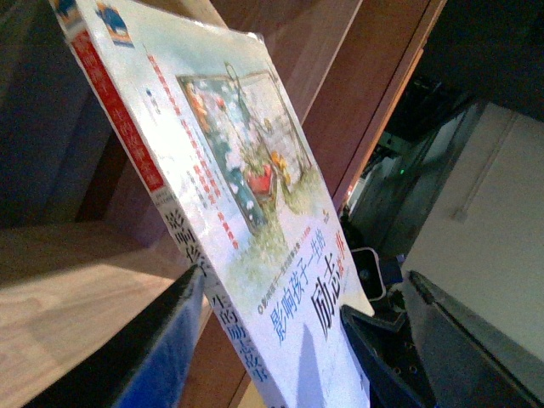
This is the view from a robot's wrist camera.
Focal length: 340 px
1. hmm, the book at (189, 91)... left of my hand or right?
left
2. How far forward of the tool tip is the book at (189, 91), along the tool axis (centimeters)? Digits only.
6.1
